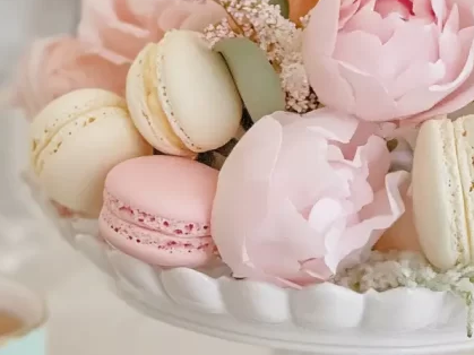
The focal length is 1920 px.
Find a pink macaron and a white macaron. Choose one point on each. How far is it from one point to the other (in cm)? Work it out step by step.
Pink macaron: at (160, 210), depth ≈ 67.6 cm
White macaron: at (82, 146), depth ≈ 71.5 cm
Gap across the image ≈ 3.7 cm
Depth gap = 71.5 − 67.6 = 3.9 cm
Distance = √(gap across the image² + depth gap²) = √(3.7² + 3.9²) = 5.4 cm
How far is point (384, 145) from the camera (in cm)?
67.7
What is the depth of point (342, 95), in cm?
66.9
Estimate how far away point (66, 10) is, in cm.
97.2
